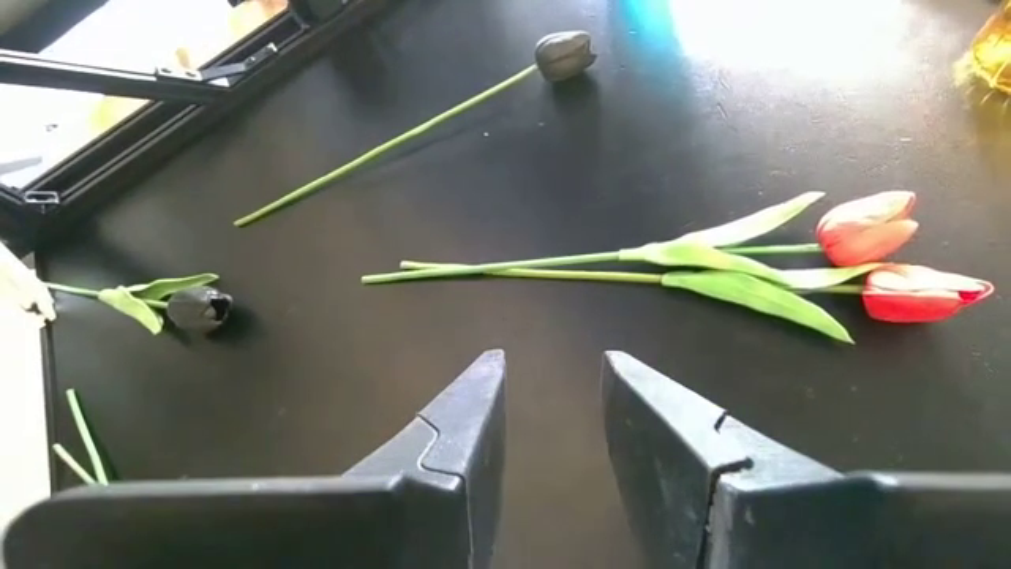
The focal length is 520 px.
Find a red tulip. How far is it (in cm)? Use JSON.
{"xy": [864, 228], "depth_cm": 26.8}
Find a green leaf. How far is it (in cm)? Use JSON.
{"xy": [735, 286], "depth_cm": 28.9}
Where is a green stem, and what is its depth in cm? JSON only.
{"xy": [517, 78], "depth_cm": 43.3}
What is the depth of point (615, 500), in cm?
27.1
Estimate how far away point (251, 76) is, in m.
0.51
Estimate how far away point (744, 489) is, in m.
0.06
